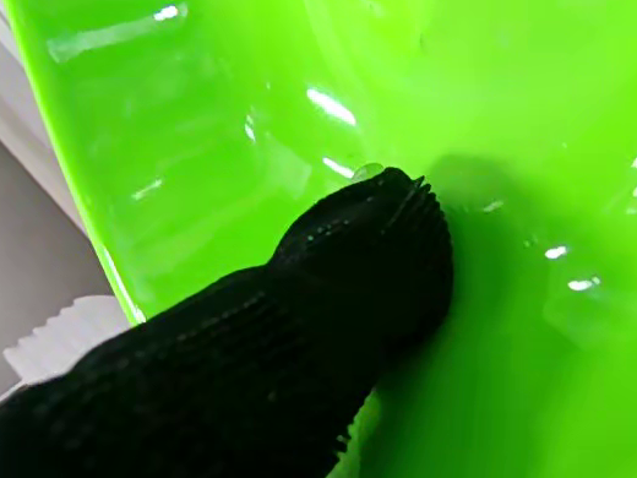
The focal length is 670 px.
the depth at the spot at x=49, y=199, in centimeters?
42 centimetres.
How far from the camera would you say the spot at x=71, y=303 is, in centimeters?
41 centimetres.
Camera-to-spot at x=28, y=250 range, in centimeters?
41 centimetres.
how far away is the spot at x=6, y=351 from the camera in this shot
Answer in centimeters.
39 centimetres.
Let me know the depth of the spot at x=34, y=363. Answer in centimeters.
39 centimetres.
Range to the spot at x=71, y=354, in centimeters?
39 centimetres.
